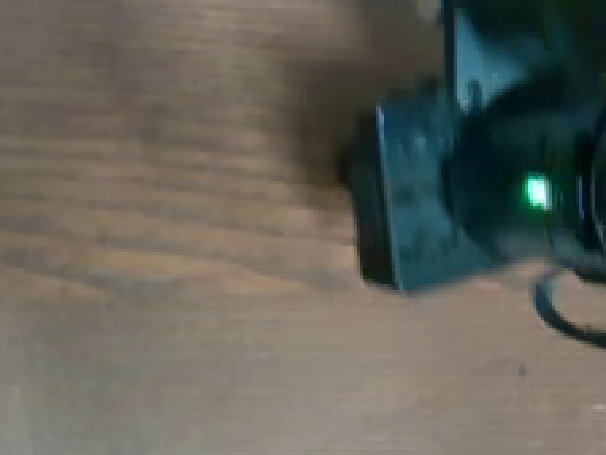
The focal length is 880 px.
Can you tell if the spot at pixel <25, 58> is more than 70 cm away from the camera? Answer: no
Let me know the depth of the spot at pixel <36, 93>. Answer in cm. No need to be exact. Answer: Approximately 38 cm.
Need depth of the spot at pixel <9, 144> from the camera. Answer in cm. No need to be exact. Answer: 37 cm.
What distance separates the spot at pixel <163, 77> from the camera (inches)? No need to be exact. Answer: I'd say 16 in.
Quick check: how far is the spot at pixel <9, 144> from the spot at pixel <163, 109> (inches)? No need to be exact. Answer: I'd say 3 in.
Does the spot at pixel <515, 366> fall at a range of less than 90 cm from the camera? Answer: yes
